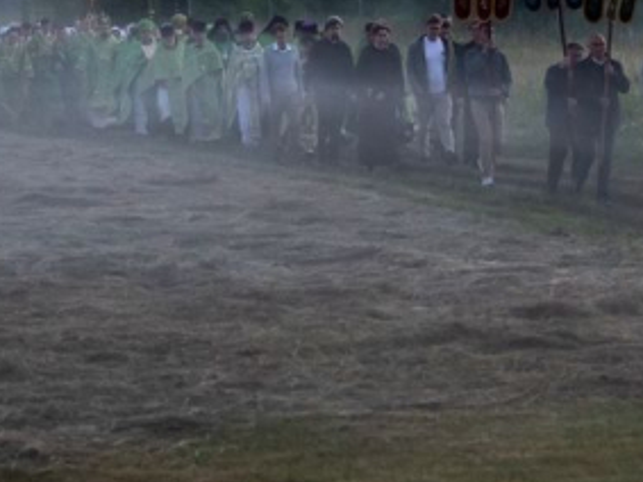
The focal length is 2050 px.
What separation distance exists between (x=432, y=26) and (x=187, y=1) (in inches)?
1086

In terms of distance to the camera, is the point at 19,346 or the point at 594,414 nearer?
the point at 594,414

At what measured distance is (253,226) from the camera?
21.3m

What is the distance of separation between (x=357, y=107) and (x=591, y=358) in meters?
16.2

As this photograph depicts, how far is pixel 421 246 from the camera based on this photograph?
19.1m

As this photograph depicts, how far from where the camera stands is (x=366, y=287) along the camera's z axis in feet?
54.3

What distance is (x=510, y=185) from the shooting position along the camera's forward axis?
2639cm

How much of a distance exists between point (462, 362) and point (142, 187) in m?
13.4

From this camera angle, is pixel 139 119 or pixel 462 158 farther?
pixel 139 119

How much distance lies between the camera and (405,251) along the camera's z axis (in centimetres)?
1878

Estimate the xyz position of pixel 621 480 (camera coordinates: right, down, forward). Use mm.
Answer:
(1480, 1183, 10109)

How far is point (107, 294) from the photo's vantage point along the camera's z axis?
16596 mm

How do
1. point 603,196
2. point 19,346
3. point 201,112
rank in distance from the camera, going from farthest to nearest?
point 201,112
point 603,196
point 19,346

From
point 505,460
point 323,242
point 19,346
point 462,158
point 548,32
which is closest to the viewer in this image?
point 505,460

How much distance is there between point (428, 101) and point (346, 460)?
19.8 meters

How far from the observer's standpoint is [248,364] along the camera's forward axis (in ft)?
44.2

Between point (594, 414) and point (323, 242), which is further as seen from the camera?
point (323, 242)

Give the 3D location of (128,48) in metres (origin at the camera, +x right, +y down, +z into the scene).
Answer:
(-3.55, -3.53, 37.77)

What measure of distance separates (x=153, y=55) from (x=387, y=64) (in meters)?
9.56

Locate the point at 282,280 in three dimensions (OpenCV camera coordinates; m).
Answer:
(-0.32, 0.33, 17.12)

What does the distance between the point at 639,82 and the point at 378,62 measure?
29.4 feet

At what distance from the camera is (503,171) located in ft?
93.1

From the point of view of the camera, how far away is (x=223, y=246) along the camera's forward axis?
19.6 metres
